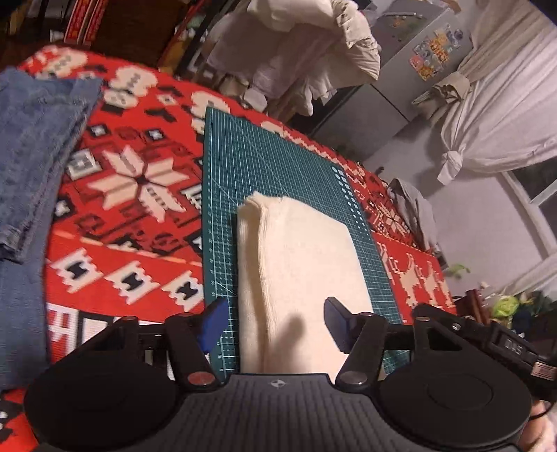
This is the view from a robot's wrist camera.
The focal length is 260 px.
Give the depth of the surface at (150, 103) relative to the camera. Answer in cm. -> about 27.5 cm
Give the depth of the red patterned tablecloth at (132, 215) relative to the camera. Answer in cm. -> about 19.2 cm
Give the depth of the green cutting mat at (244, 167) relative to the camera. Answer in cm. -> about 31.6 cm
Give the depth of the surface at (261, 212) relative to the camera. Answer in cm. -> about 21.3 cm
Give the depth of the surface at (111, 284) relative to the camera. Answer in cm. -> about 15.6 cm
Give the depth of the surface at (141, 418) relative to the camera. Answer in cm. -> about 4.1 cm
